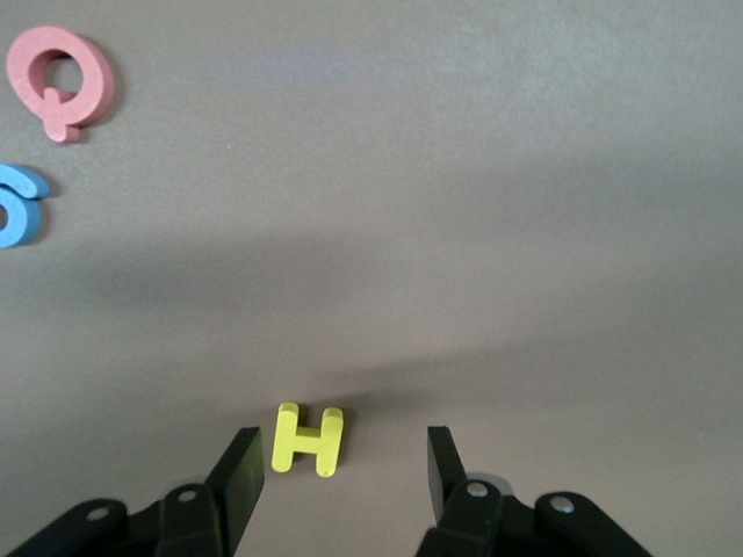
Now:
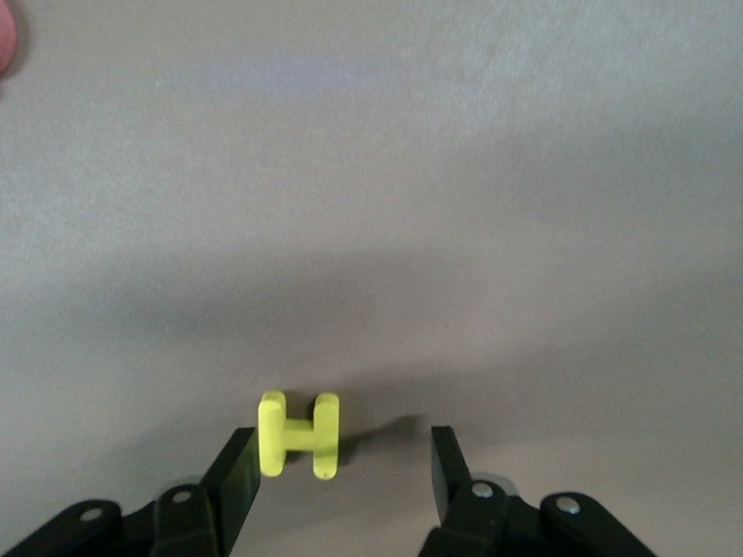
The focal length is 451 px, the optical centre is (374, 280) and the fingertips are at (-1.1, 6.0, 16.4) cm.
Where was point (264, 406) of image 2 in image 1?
[278, 415]
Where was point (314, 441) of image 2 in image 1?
[318, 446]
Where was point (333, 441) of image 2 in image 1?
[336, 445]
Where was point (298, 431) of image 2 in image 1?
[306, 435]
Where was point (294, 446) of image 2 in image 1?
[300, 448]
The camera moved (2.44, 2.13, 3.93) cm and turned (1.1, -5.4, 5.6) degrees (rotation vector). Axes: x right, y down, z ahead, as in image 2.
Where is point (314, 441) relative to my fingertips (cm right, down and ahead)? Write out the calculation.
Match in image 1: (318, 446)
Lens distortion: small
With the camera's turn undone = (318, 446) rotated by (-1.1, 5.4, -5.6) degrees = (377, 458)
Parallax in x = 377 - 314 = 63 px
Pixels from centre = 377 - 374 = 3 px
Depth = (focal length · move right - pixels from centre · move ahead) / parallax = (451 · 2.44 - 3 · 3.93) / 63 = (1100.44 - 11.79) / 63 = 1088.65 / 63 = 17.3 cm
Right of the camera = (x - centre x) · depth / focal length = (314 - 374) · 17.3 / 451 = -2.3 cm
Down from the camera = (y - centre y) · depth / focal length = (441 - 280) · 17.3 / 451 = 6.2 cm
From the fingertips = (right, down, depth) - fingertips = (-2.3, 6.2, 17.3) - (-1.1, 6.0, 16.4) = (-1.2, 0.2, 0.9) cm
Would closing now pinch that exact spot? maybe
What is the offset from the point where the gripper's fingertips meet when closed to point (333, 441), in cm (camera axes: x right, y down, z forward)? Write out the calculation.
Match in image 1: (336, 445)
Lens distortion: small
With the camera's turn undone = (336, 445) rotated by (-1.1, 5.4, -5.6) degrees = (395, 455)
Parallax in x = 395 - 333 = 62 px
Pixels from centre = 395 - 374 = 21 px
Depth = (focal length · move right - pixels from centre · move ahead) / parallax = (451 · 2.44 - 21 · 3.93) / 62 = (1100.44 - 82.53) / 62 = 1017.91 / 62 = 16.4 cm
Right of the camera = (x - centre x) · depth / focal length = (333 - 374) · 16.4 / 451 = -1.5 cm
Down from the camera = (y - centre y) · depth / focal length = (441 - 280) · 16.4 / 451 = 5.9 cm
From the fingertips = (right, down, depth) - fingertips = (-1.5, 5.9, 16.4) - (-1.1, 6.0, 16.4) = (-0.4, -0.1, 0.0) cm
Would closing now pinch that exact spot? yes
